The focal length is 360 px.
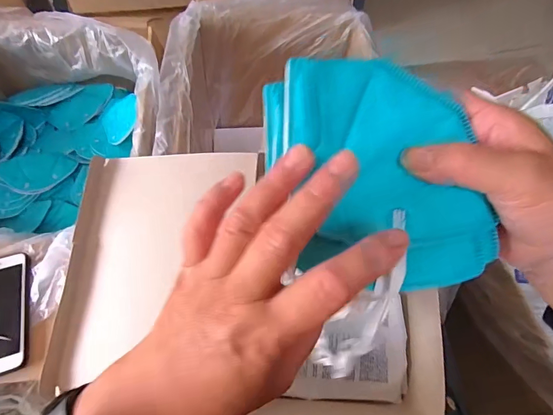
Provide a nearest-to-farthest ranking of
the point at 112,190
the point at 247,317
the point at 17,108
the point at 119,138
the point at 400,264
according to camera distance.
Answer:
the point at 247,317
the point at 400,264
the point at 112,190
the point at 119,138
the point at 17,108

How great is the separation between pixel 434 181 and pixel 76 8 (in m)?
1.304

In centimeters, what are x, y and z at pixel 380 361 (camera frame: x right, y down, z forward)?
(12.1, 18.0, 41.4)

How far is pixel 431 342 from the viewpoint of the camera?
1.227 feet

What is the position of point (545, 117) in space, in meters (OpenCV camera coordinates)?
(0.464, -0.156, 0.611)

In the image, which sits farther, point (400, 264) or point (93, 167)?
point (93, 167)

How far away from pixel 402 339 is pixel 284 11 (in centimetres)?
79.5

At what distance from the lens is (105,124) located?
32.29 inches

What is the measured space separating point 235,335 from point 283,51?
91.6cm

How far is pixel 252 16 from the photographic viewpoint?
87.6 cm

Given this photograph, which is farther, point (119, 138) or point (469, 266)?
point (119, 138)

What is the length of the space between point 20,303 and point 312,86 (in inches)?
19.16

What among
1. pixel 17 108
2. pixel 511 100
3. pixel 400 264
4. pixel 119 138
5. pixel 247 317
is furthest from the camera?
pixel 17 108

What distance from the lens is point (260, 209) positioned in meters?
0.166

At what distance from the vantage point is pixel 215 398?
167 mm

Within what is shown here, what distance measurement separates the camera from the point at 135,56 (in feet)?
2.392

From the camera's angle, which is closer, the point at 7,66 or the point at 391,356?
the point at 391,356

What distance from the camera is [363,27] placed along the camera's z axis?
0.867 metres

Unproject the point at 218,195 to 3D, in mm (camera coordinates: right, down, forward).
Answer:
(-30, -6, 182)

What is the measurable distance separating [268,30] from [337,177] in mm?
867

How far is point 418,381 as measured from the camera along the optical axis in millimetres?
400

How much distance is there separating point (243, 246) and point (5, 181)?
29.87 inches

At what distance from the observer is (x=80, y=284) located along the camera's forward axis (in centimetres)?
38.1
